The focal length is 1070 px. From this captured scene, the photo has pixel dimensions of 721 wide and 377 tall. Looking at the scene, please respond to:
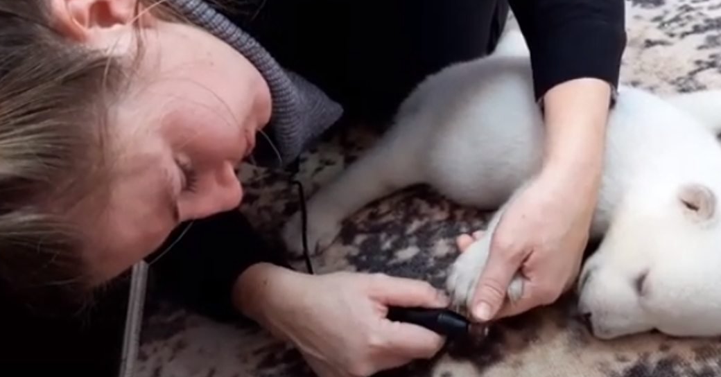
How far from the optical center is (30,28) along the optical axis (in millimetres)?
739

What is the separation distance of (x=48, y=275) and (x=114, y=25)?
19 cm

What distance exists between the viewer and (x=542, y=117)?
3.30ft

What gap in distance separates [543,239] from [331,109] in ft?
1.16

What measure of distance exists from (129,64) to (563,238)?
38 cm

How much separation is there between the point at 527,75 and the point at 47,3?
496mm

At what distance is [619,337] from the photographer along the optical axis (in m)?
0.91

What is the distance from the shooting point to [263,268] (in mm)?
1043

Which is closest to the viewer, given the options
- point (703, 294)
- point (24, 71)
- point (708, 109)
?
point (24, 71)

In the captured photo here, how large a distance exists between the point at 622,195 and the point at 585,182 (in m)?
0.07

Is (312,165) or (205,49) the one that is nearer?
(205,49)

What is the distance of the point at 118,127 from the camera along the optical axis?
758 millimetres

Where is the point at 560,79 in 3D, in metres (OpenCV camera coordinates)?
(0.18, -0.10, 0.95)

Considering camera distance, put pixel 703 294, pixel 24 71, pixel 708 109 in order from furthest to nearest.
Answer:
pixel 708 109 > pixel 703 294 > pixel 24 71

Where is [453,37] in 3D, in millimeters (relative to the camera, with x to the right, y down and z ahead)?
(108, -177, 1251)

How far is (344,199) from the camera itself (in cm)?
115

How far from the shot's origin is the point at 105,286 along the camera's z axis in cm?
105

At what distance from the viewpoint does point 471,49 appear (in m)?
1.28

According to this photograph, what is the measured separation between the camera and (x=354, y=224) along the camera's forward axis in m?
1.14

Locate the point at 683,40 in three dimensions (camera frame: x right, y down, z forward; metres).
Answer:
(0.38, -0.17, 1.25)

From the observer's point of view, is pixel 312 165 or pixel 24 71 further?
pixel 312 165

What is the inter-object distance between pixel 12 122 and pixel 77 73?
6cm

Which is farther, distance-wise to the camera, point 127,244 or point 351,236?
point 351,236
